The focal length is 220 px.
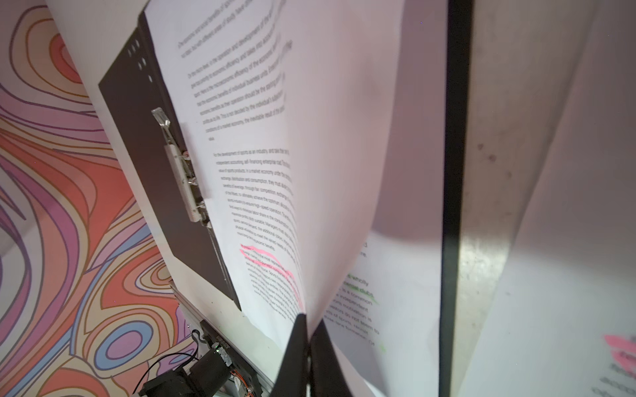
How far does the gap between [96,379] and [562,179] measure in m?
0.86

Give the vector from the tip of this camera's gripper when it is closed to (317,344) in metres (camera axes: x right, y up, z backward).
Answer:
(0.005, 0.005, 0.021)

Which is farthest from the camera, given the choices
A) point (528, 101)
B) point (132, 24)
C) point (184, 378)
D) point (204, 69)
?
point (184, 378)

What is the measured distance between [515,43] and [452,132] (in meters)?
0.03

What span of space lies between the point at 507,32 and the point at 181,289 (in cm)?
67.1

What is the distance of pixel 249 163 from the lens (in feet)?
0.52

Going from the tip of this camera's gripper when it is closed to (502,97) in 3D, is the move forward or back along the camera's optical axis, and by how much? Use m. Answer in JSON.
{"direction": "back", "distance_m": 0.026}

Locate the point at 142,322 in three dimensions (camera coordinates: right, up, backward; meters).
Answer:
(-0.442, -0.314, -0.599)

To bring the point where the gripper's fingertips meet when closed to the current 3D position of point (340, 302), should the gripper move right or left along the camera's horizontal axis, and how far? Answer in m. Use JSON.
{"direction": "right", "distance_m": 0.025}

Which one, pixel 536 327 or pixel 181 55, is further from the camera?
pixel 181 55

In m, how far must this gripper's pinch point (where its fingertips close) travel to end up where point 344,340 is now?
0.10

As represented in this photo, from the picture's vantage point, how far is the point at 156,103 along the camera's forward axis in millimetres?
235

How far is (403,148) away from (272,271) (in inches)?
5.80

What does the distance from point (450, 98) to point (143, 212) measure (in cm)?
60.2

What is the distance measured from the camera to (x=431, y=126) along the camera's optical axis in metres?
0.08

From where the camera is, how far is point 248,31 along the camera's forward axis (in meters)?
0.12

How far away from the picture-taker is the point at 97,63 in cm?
32.7

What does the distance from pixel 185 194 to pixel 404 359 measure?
0.20 m

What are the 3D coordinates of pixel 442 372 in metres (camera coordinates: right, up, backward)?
(0.074, -0.089, -0.121)

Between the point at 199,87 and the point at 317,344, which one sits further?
the point at 199,87

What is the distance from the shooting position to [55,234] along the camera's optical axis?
0.47m

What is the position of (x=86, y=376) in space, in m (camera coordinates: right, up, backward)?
(-0.518, -0.397, -0.523)

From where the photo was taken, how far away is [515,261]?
0.08 m

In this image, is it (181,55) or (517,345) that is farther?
(181,55)

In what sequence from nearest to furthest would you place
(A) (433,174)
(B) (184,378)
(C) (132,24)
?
(A) (433,174) < (C) (132,24) < (B) (184,378)

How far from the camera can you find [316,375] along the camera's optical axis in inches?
2.45

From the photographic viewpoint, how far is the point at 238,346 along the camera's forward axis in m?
0.39
